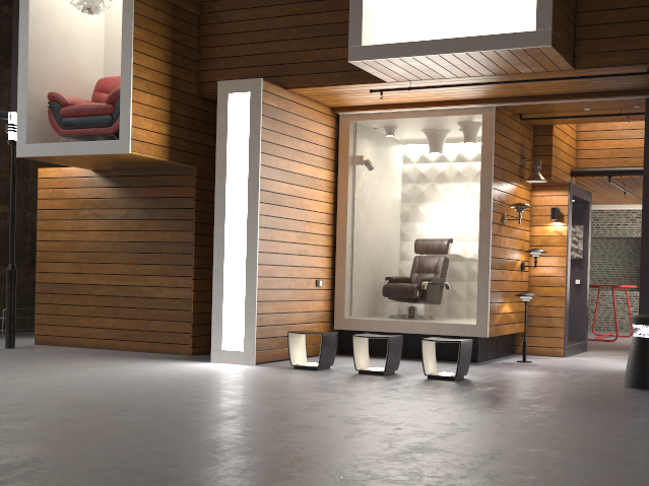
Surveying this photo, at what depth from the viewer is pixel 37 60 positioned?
1061 cm

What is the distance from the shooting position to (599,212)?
19.1 m

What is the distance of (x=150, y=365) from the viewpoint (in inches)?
372

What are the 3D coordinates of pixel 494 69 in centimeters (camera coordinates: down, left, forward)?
(-171, -167, 887)

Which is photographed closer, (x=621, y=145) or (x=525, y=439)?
(x=525, y=439)

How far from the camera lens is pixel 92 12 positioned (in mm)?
10502

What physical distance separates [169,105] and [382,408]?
5.10 meters

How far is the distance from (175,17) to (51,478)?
721cm

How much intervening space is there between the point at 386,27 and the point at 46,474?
628 centimetres

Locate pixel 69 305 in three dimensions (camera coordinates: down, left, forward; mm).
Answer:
(802, 3198, 11603)

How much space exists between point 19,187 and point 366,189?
18.7ft

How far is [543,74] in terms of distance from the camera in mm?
8979

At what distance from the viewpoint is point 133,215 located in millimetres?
11190

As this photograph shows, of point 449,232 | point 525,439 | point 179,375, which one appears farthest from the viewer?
point 449,232

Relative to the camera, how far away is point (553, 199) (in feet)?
38.5

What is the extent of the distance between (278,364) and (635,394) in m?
3.86

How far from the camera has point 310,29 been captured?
10.1 m

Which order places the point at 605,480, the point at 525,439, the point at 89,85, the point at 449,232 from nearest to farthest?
the point at 605,480 → the point at 525,439 → the point at 89,85 → the point at 449,232

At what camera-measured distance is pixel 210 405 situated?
6.65 metres

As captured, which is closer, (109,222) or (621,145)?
(109,222)

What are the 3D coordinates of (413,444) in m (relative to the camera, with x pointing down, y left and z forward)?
(1.18, -0.52, 5.16)

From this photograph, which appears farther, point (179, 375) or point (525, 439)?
point (179, 375)

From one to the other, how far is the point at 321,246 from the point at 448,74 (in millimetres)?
2875
